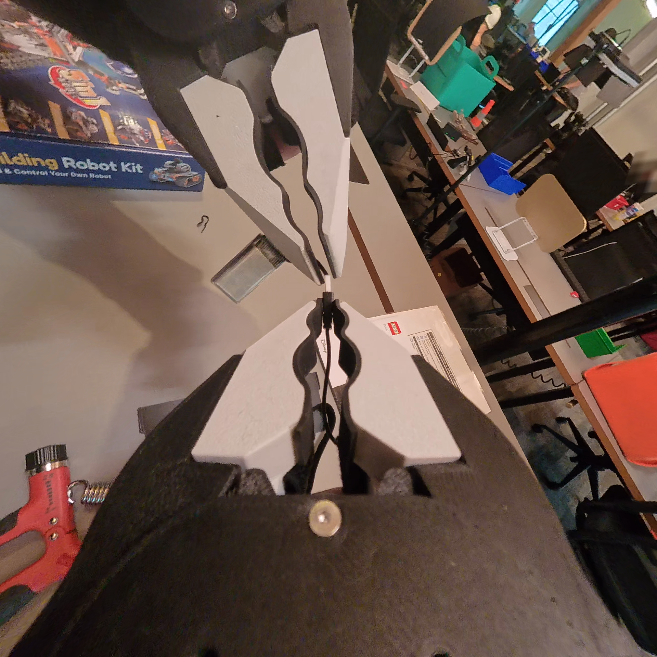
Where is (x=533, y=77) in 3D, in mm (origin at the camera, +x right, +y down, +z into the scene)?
(3228, -3962, 4345)

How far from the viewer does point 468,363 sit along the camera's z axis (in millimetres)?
522

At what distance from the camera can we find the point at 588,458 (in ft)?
6.310

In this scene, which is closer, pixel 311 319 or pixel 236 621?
pixel 236 621

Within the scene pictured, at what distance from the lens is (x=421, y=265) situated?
588mm

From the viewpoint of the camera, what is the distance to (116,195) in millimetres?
344

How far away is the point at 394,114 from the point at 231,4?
2.026m

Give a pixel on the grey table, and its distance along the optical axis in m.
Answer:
(106, 302), 0.291 m

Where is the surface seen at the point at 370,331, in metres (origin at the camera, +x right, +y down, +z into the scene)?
(0.016, 0.001, 0.107)

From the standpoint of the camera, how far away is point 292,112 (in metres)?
0.122

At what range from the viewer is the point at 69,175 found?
1.018ft

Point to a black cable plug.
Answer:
[327,306]

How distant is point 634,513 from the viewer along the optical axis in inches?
47.63

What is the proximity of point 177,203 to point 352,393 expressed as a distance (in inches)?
16.32

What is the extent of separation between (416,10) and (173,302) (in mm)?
5465

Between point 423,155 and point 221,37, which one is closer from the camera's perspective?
point 221,37

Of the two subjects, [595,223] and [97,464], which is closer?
[97,464]

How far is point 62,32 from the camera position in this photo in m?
0.336

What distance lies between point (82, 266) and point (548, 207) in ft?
5.955
